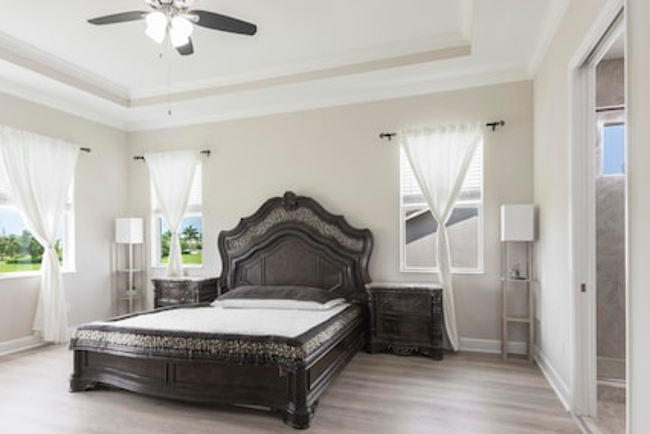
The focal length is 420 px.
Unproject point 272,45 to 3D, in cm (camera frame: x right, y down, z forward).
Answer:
(-50, -157, 394)

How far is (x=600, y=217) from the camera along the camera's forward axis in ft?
12.7

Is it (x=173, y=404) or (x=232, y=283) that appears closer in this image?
(x=173, y=404)

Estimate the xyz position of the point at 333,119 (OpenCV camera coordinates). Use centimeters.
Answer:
(9, -109, 484)

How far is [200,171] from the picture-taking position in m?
5.38

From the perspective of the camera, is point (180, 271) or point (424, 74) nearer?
point (424, 74)

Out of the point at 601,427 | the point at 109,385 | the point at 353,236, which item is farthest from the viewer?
the point at 353,236

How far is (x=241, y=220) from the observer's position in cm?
502

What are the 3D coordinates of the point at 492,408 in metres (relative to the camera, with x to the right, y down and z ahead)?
(1.13, 1.31, 2.80)

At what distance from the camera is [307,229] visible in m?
4.74

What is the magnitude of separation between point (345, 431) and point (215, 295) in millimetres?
2996

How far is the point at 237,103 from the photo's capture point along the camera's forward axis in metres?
4.98

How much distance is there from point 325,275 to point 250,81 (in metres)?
2.28

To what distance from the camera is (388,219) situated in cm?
459

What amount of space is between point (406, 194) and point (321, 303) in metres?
1.52

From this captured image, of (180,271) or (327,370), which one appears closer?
(327,370)

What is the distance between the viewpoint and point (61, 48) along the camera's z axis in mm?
3904

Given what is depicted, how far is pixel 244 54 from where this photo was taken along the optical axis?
410cm

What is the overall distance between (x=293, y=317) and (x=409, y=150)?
2151mm

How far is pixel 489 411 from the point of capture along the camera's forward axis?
2.75 metres

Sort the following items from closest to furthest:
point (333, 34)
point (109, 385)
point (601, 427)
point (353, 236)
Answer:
point (601, 427) → point (109, 385) → point (333, 34) → point (353, 236)

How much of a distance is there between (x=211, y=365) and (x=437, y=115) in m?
3.33

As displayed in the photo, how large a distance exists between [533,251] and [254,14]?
330cm
